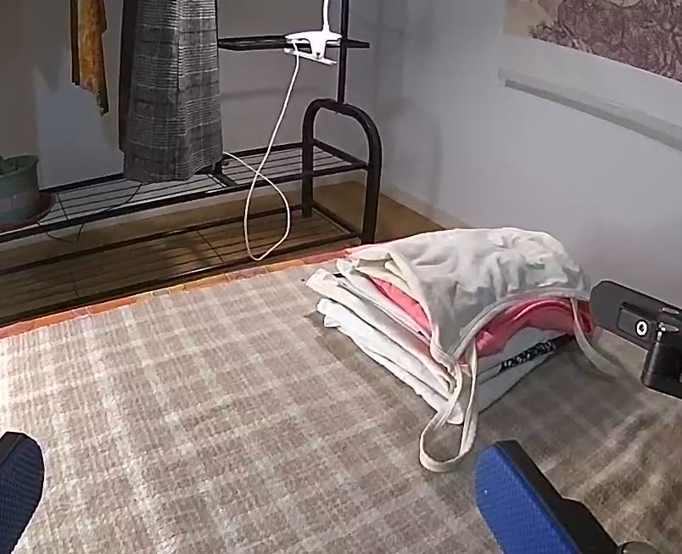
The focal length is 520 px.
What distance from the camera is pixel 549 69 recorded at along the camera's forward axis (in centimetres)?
113.9

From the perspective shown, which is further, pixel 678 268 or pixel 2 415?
pixel 678 268

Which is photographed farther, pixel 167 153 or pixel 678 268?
pixel 678 268

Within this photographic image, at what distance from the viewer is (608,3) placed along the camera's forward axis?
3.066 ft

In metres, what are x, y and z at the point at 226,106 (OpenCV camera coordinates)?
(-0.350, -0.543, 1.565)

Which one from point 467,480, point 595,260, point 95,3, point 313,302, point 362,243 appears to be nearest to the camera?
point 467,480

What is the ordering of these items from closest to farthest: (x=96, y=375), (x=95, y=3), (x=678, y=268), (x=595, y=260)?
1. (x=96, y=375)
2. (x=95, y=3)
3. (x=678, y=268)
4. (x=595, y=260)

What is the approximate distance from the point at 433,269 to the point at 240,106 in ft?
4.246

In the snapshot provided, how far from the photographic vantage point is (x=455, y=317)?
0.433 meters

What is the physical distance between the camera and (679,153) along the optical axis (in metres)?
0.915

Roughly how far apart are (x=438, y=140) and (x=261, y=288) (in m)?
1.135

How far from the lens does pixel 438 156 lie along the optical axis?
1593mm

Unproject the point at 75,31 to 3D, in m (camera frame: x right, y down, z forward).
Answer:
(-0.511, -0.503, 0.866)

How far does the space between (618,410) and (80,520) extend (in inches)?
19.27

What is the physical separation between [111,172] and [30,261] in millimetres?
375

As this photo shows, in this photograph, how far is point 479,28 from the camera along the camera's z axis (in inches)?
50.64

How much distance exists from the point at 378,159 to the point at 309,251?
0.312m

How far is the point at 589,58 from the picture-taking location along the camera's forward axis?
3.377 feet

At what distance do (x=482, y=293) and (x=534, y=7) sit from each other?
100.1 cm

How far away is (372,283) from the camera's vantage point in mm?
530

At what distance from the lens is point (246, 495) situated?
35.0cm

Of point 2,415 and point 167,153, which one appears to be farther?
point 167,153

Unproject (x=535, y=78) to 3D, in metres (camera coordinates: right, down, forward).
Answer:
(0.503, -0.491, 1.184)
